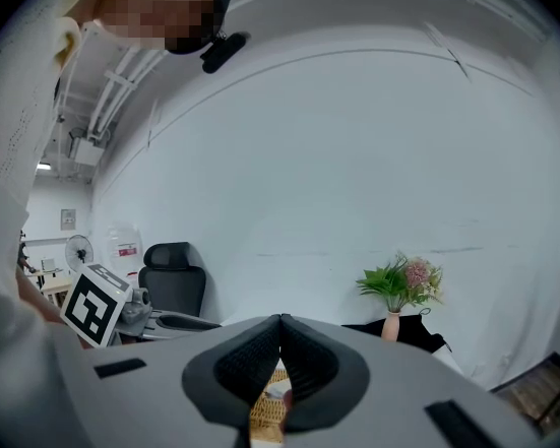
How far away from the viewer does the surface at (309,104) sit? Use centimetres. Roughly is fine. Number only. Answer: 62
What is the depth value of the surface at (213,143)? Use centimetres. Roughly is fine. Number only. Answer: 81
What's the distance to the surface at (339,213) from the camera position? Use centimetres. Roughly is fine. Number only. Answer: 56
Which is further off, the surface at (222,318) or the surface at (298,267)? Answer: surface at (222,318)
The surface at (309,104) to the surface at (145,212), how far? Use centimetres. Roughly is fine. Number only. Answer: 142
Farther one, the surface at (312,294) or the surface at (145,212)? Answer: surface at (145,212)
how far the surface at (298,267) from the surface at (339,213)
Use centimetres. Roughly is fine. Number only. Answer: 27
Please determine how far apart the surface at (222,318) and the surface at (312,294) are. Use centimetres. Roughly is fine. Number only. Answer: 54
